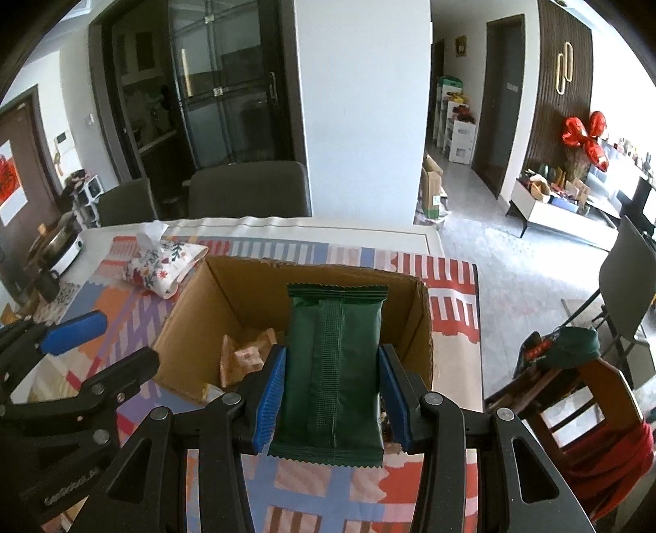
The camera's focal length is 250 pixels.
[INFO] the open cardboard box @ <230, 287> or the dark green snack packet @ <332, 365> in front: the dark green snack packet
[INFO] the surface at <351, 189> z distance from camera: 1.305 meters
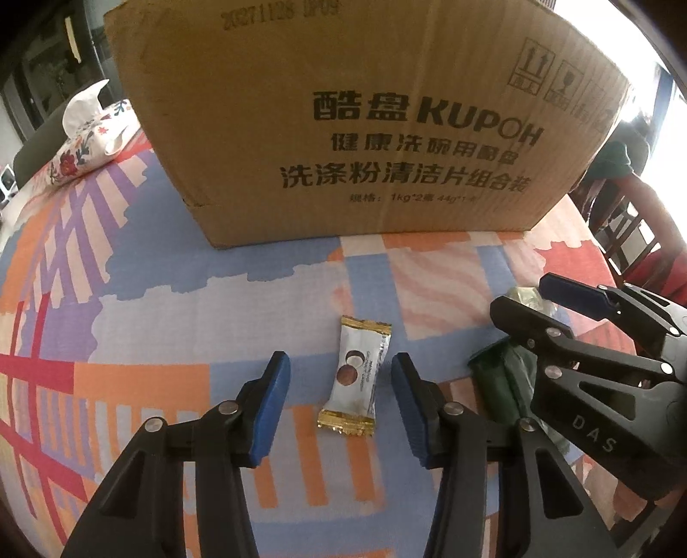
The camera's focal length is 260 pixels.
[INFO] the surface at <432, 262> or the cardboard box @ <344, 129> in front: the cardboard box @ <344, 129>
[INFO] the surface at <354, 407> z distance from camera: 0.109 meters
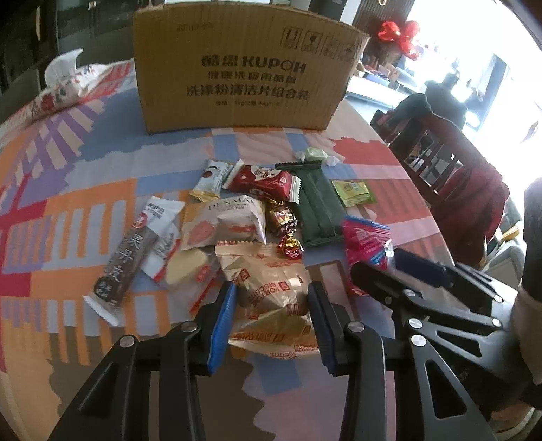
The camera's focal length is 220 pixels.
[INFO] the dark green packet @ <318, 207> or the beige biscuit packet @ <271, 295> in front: the beige biscuit packet
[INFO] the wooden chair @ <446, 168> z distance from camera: 0.412 meters
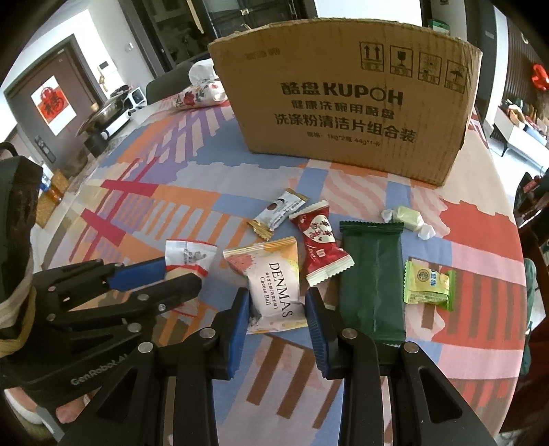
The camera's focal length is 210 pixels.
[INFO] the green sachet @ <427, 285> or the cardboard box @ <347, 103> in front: the green sachet
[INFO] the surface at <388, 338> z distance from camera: 0.111 meters
